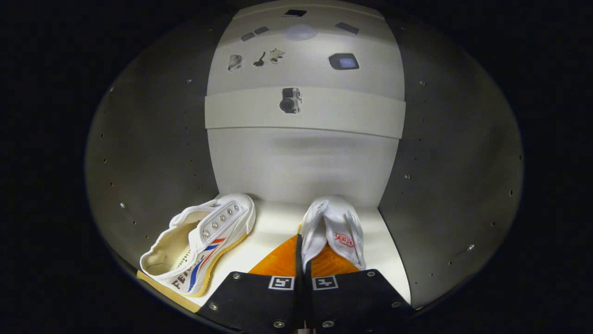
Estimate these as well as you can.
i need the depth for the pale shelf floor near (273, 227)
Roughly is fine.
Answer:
0.22 m
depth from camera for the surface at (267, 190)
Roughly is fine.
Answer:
0.28 m
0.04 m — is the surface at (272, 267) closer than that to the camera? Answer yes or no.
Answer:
No
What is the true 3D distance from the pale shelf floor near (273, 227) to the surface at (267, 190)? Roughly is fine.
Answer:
0.08 m
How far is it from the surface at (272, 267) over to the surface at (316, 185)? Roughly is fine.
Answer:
0.19 m
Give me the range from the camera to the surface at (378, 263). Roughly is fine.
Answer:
0.15 m
